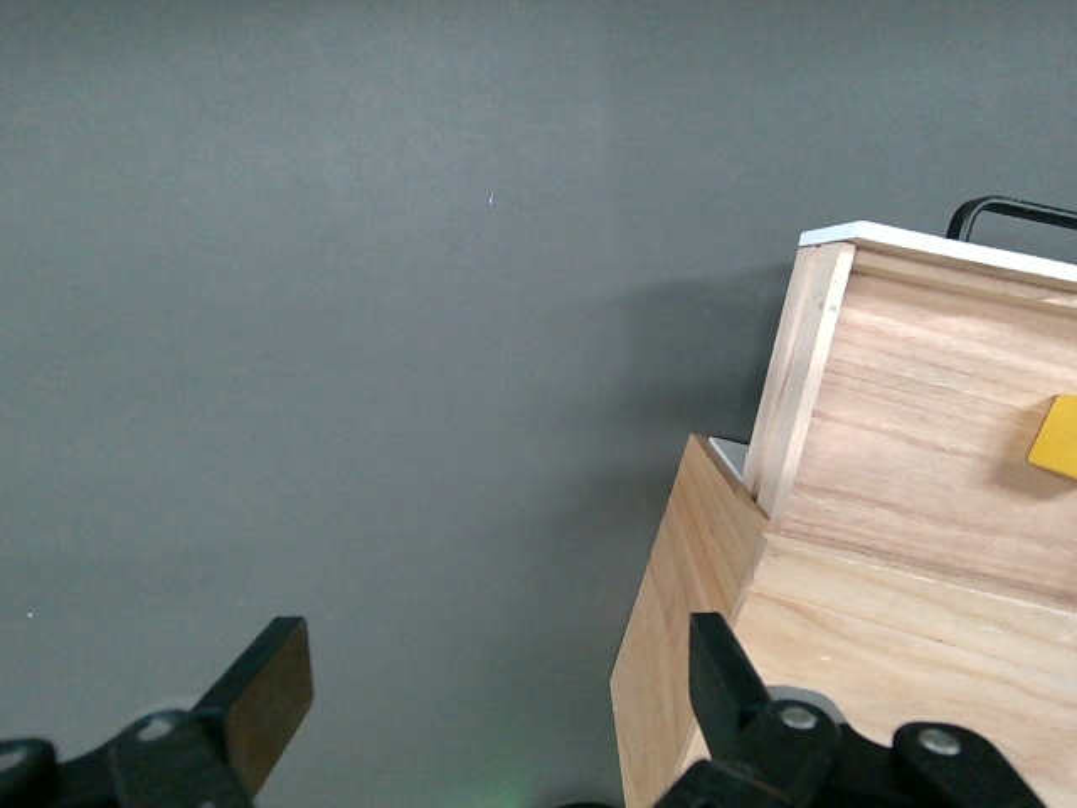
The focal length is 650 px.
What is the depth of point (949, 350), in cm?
41.3
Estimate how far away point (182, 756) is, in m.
0.097
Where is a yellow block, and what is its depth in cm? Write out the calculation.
Location: (1052, 453)
Edge pixels: (1052, 404), (1052, 470)
Apparent span = 470 - 404 = 66 px
Physical span ≈ 4.3 cm
Distance = focal length * physical span / apparent span = 650 * 4.3 / 66 = 42.3 cm
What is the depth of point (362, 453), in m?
0.568
